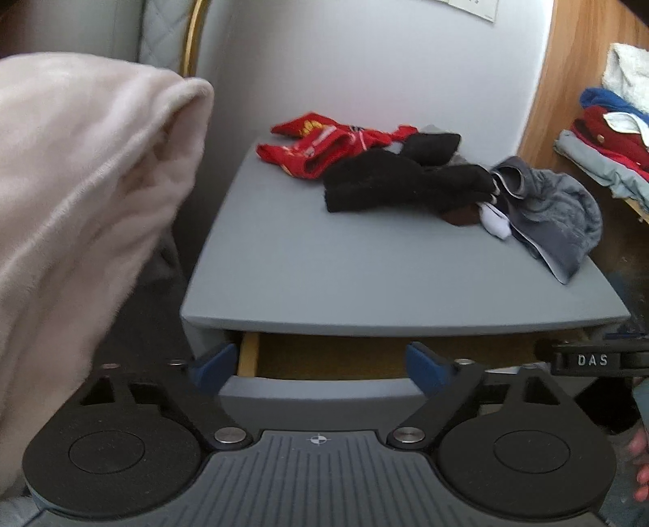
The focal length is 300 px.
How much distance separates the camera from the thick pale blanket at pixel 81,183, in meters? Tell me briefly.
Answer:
0.110 m or so.
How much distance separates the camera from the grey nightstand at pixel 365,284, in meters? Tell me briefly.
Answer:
0.207 m or so.
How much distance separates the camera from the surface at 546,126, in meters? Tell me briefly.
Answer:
0.397 m or so.
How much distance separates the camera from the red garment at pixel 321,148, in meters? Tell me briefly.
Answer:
0.289 m or so.
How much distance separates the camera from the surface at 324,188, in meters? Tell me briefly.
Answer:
0.291 m or so.
